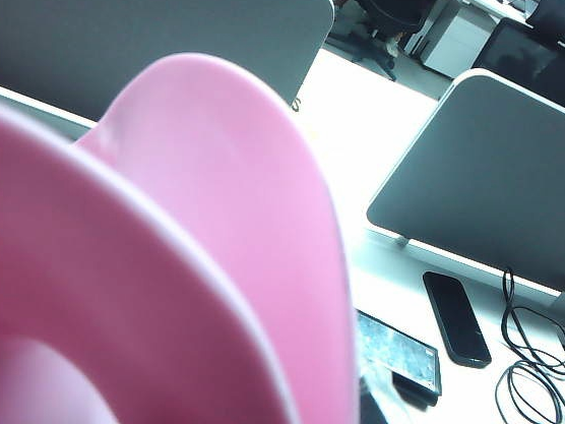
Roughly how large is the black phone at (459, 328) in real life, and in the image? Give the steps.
Physical size ~ 16.4 cm
Endpoints: (439, 274), (473, 366)
Size in the image = sqrt((473 - 439)**2 + (366 - 274)**2) = 98 px
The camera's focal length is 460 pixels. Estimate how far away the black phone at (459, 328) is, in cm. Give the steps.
Depth = focal length * physical size / size in the image = 460 * 16.4 / 98 = 77.0 cm
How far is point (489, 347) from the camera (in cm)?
75.6
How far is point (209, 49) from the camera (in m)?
0.63
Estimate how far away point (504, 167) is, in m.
0.74
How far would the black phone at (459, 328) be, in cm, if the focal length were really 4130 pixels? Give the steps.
Depth = focal length * physical size / size in the image = 4130 * 16.4 / 98 = 691.1 cm
